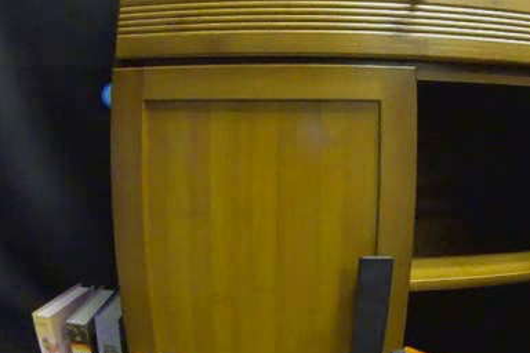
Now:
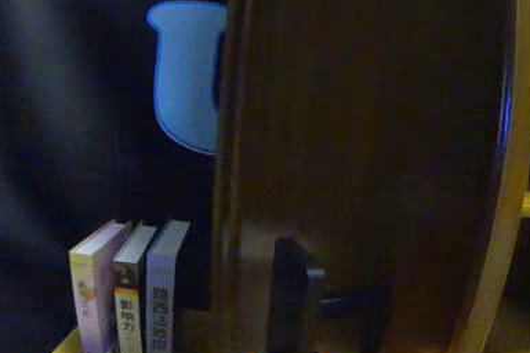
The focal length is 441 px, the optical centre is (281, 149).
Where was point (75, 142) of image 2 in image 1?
[49, 211]
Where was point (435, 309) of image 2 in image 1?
on the gripper
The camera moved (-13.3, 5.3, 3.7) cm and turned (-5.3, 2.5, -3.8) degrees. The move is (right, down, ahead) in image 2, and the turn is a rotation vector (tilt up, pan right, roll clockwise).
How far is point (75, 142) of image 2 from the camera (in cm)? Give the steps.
Match in image 1: (49, 211)
Lens distortion: too large to triangulate
Depth by eye: about 76.9 cm
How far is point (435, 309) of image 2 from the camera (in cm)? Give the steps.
Match in image 1: it moves with the camera, so can't triangulate
Depth by eye: about 11.3 cm
